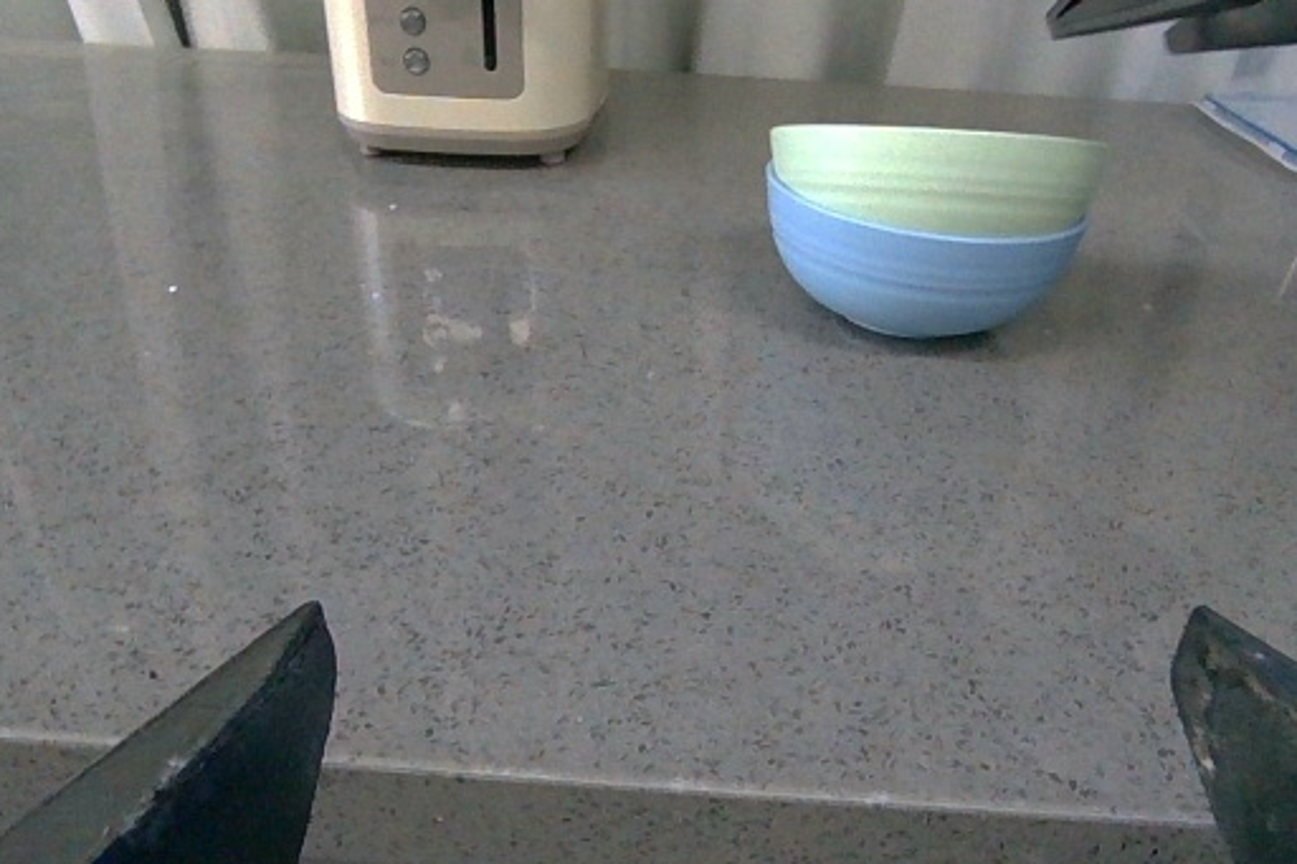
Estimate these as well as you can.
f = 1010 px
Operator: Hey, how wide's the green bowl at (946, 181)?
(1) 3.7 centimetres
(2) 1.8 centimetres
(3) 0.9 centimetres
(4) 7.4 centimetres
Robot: 1
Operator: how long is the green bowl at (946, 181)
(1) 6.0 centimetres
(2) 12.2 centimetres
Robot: 2
